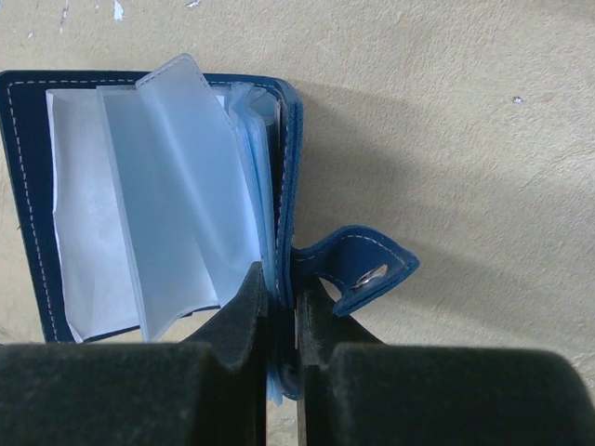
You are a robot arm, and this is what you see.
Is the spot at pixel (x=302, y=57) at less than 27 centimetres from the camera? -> yes
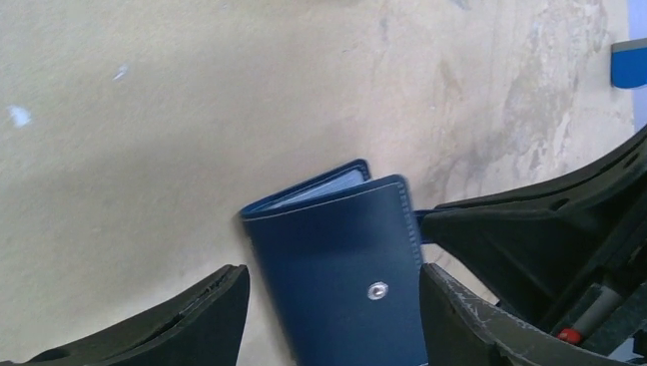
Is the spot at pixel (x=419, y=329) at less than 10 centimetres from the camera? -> no
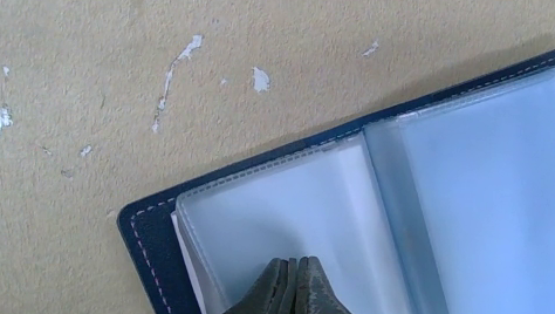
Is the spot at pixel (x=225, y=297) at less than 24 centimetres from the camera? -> yes
